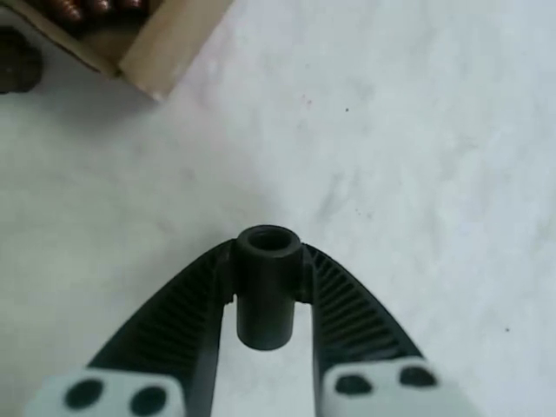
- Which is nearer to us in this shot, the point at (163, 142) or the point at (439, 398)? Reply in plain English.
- Going with the point at (439, 398).
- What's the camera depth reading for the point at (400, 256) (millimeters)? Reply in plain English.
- I'd estimate 156 millimeters.
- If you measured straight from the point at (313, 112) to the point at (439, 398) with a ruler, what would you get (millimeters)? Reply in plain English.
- They're about 107 millimeters apart.
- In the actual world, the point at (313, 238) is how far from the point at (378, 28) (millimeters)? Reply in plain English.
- Estimated: 85 millimeters.
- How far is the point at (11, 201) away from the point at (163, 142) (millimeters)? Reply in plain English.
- Roughly 56 millimeters.
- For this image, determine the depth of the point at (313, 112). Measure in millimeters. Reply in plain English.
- It's 150 millimeters away.
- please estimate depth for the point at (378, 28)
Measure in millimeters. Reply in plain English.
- 151 millimeters from the camera.
